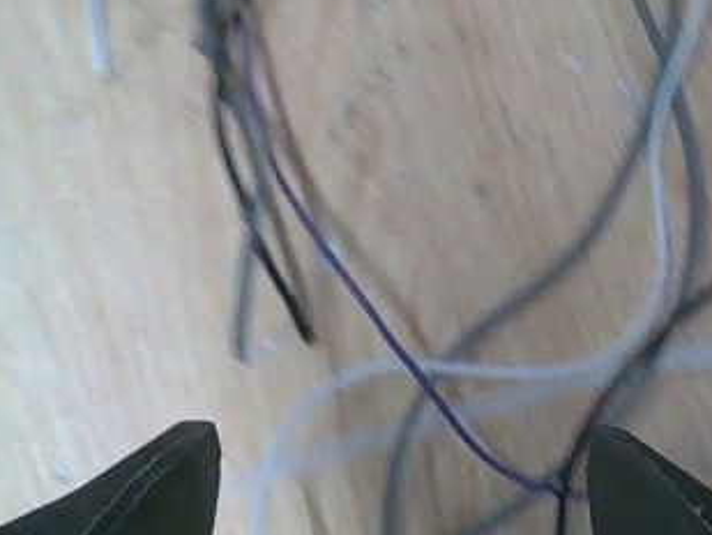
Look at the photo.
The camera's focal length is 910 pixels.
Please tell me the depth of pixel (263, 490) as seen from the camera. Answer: 0.209 m
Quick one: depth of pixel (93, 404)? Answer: 0.211 m
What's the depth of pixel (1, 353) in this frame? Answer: 0.213 m
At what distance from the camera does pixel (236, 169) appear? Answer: 0.217 m
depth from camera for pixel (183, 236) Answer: 0.216 m
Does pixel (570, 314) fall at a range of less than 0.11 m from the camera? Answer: No
